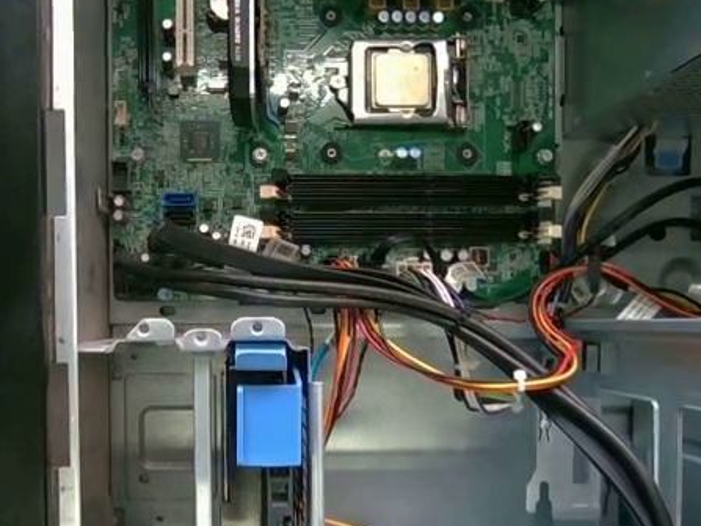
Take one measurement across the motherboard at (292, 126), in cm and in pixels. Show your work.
True size: about 24.3 cm
Endpoints: (113, 126), (554, 126)
Size in the image = 554 - 113 = 441 px
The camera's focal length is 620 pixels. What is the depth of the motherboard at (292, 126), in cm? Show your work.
Distance = focal length * true size / size in the image = 620 * 24.3 / 441 = 34.2 cm
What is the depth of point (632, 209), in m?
0.33
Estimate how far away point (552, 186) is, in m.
0.33
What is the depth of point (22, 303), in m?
0.18
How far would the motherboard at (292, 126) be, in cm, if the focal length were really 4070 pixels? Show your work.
Distance = focal length * true size / size in the image = 4070 * 24.3 / 441 = 224.3 cm
